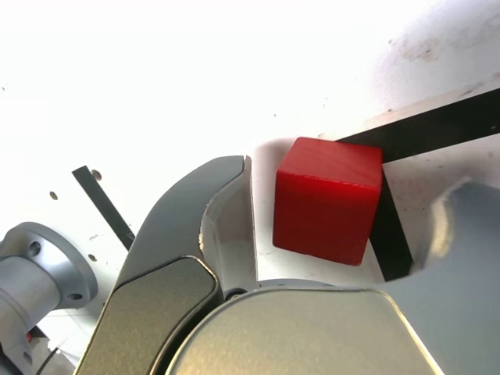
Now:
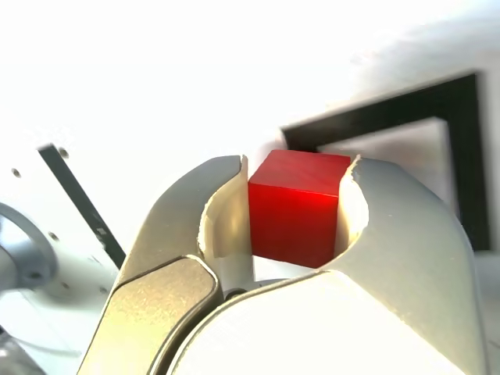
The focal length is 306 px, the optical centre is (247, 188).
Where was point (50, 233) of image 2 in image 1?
[88, 255]
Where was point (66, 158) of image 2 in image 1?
[99, 179]
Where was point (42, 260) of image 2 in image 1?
[82, 281]
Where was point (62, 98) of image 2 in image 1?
[93, 119]
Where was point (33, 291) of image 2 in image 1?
[76, 310]
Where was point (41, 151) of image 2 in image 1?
[75, 173]
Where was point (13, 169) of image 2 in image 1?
[51, 192]
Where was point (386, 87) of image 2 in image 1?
[470, 87]
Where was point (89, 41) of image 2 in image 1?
[116, 58]
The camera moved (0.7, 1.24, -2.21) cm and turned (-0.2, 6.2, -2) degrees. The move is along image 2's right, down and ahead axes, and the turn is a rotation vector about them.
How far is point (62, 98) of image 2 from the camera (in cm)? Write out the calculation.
Match in image 1: (93, 119)
Lens distortion: small
With the camera's turn undone = (93, 119) rotated by (0.2, -6.2, 2) degrees = (52, 107)
Disparity in x = 52 - 62 = -10 px
Pixels from centre = 52 - 247 = -195 px
Depth = (focal length * move right - pixels from centre * move ahead) / disparity = (306 * 0.7 - (-195) * (-2.21)) / (-10) = (214.2 - 430.95) / (-10) = -216.75 / (-10) = 21.7 cm
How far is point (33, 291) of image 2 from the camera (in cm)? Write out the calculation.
Match in image 1: (76, 310)
Lens distortion: small
With the camera's turn undone = (76, 310) rotated by (0.2, -6.2, 2) degrees = (25, 310)
Disparity in y = 310 - 291 = 19 px
Pixels from centre = 310 - 188 = 122 px
Depth = (focal length * move down - pixels from centre * move ahead) / disparity = (306 * 1.24 - 122 * (-2.21)) / 19 = (379.44 - (-269.62)) / 19 = 649.06 / 19 = 34.2 cm
